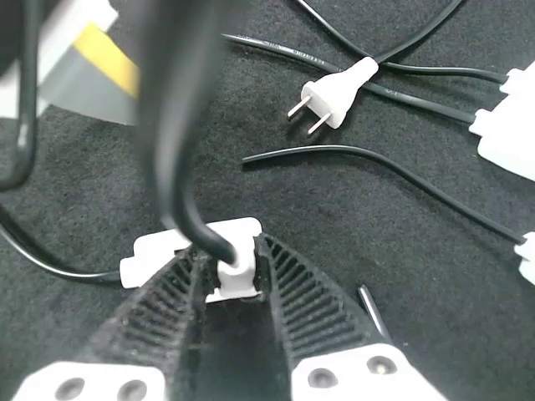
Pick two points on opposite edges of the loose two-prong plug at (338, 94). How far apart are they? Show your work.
Physical span ~ 1.9 cm
Opposite edges: (317, 80), (352, 103)
Span in the image = sqrt((352 - 317)**2 + (103 - 80)**2) = 42 px
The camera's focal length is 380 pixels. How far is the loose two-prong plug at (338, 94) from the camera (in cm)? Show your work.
Distance from the camera = focal length * physical span / span in the image = 380 * 1.9 / 42 = 17.2 cm
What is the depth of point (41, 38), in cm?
10.0
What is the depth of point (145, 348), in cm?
8.3
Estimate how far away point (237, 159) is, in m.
0.176
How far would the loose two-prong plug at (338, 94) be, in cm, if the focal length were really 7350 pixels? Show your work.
Distance from the camera = focal length * physical span / span in the image = 7350 * 1.9 / 42 = 332.5 cm
